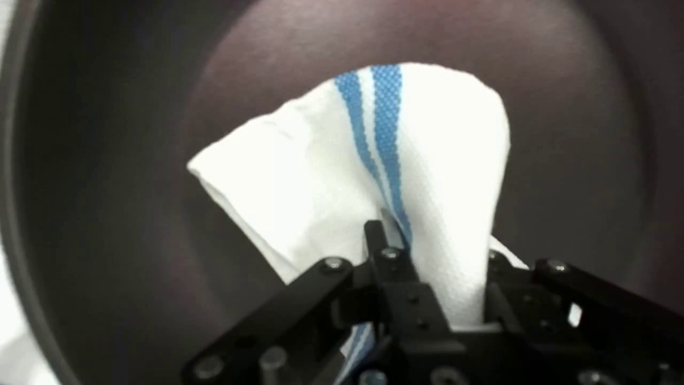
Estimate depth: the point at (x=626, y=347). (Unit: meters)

Maybe 0.102 meters.

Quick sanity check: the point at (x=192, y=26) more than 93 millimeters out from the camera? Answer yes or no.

Yes.

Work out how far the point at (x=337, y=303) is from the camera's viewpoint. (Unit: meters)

Approximately 0.111 meters.

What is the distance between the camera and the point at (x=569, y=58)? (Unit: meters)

The depth is 0.178 meters.

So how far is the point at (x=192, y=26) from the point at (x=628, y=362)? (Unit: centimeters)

roughly 19.9 centimeters

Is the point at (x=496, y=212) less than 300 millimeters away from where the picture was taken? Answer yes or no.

Yes.

